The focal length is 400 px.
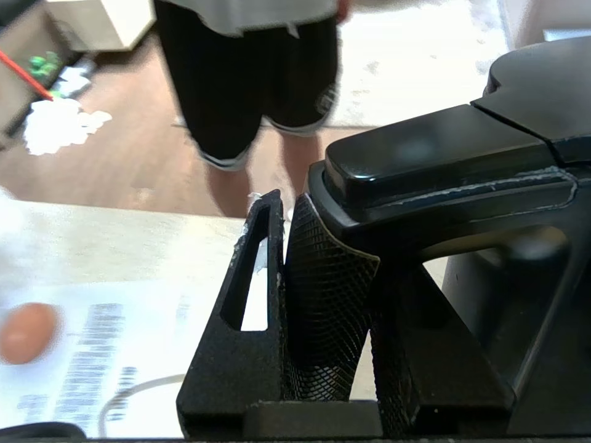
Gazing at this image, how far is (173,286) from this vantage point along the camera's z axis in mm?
432

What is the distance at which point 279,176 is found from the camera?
5.171 ft

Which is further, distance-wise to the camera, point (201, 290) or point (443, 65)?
point (443, 65)

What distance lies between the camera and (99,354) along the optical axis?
1.279ft

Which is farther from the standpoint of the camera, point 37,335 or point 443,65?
point 443,65

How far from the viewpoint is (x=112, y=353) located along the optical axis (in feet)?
1.276

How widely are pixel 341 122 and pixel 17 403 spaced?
1676 millimetres

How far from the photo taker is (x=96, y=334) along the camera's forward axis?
1.327ft

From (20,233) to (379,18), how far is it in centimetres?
243.9

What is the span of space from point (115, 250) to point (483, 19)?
2.447 meters

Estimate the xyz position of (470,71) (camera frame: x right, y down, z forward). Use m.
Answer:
(0.850, -0.728, 1.968)

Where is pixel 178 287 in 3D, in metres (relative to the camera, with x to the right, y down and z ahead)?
(-0.128, 0.072, 0.432)

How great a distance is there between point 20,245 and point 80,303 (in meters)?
0.109

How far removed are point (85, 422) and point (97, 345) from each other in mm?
73

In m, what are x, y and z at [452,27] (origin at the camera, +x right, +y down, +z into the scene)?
(0.868, -1.074, 2.237)

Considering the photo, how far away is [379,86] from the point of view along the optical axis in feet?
6.561

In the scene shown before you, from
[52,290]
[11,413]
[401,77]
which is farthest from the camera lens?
[401,77]

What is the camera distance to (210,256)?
0.455 meters

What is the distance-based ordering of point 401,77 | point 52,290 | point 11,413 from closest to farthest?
point 11,413 < point 52,290 < point 401,77

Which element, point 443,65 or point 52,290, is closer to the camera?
point 52,290

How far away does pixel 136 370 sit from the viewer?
1.228 ft

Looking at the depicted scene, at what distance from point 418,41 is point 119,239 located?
85.65 inches

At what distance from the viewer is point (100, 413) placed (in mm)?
353
